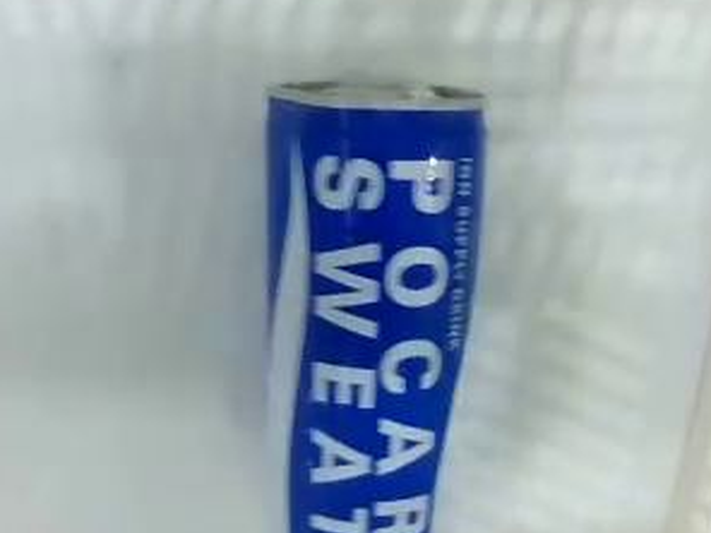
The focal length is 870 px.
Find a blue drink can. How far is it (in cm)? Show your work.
Pixel: (371, 378)
Edge pixels: (272, 343), (464, 343)
Size in the image = 464 - 272 = 192 px
Actual size: about 4.7 cm
Distance = focal length * actual size / size in the image = 870 * 4.7 / 192 = 21.3 cm
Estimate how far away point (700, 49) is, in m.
0.208
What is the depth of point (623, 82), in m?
0.214
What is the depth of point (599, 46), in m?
0.211
